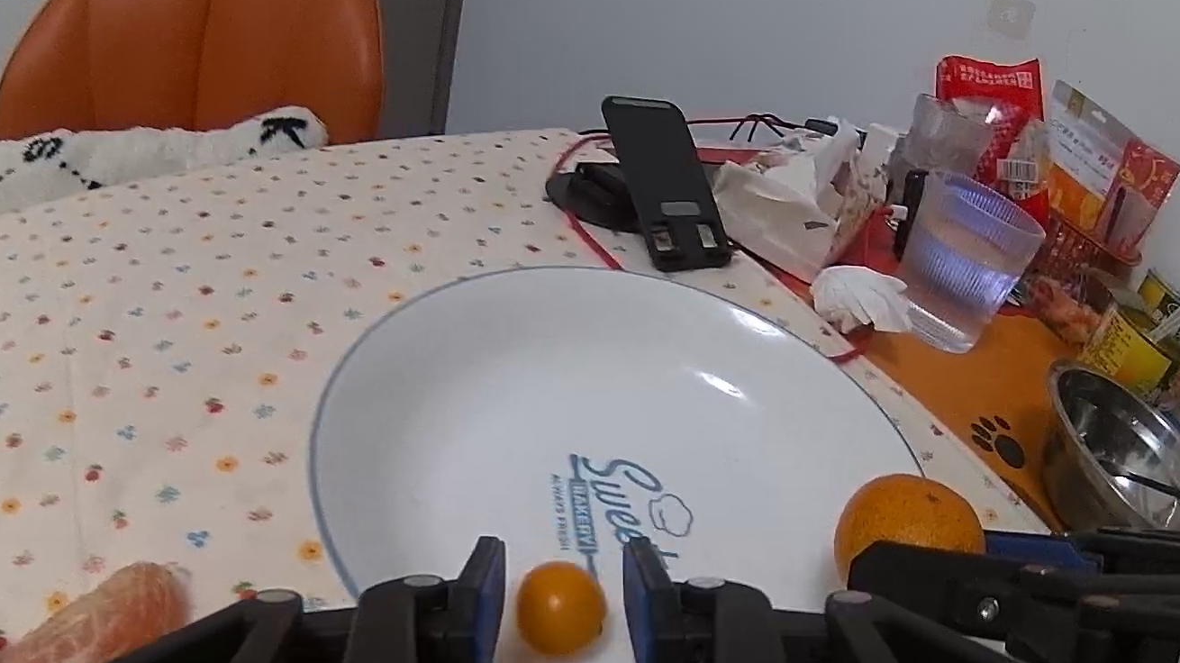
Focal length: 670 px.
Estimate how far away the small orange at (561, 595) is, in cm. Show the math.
Physical size: about 2.6 cm
Edge pixels: (561, 560), (561, 658)
Size in the image = 658 - 560 = 98 px
Distance = focal length * physical size / size in the image = 670 * 2.6 / 98 = 17.8 cm
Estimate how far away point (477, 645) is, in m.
0.105
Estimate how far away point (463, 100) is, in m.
1.621
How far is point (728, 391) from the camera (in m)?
0.271
